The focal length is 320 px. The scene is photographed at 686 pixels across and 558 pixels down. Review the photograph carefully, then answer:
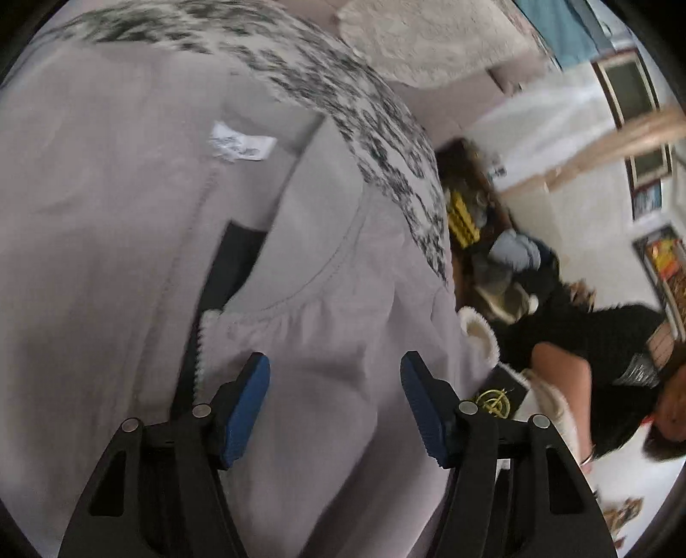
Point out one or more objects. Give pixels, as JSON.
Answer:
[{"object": "black-and-white patterned cloth", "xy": [343, 94]}, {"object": "jacket", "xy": [107, 257]}]

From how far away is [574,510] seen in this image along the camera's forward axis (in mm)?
40

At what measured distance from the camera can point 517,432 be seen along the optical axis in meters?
0.064

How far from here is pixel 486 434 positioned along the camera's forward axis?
0.062 meters

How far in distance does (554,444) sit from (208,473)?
7.7cm

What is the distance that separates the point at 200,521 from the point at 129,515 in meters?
0.016

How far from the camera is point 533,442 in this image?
0.058m

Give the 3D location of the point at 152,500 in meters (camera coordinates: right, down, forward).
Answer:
(-0.041, 0.041, 0.045)

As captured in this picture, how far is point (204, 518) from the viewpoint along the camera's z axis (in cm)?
4.1

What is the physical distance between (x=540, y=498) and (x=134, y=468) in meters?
0.083

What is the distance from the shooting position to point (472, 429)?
0.207ft

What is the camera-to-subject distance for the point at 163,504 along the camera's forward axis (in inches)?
1.81

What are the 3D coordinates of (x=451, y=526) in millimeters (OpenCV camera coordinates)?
(17, 38, 40)

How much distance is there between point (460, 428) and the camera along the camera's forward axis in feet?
0.223
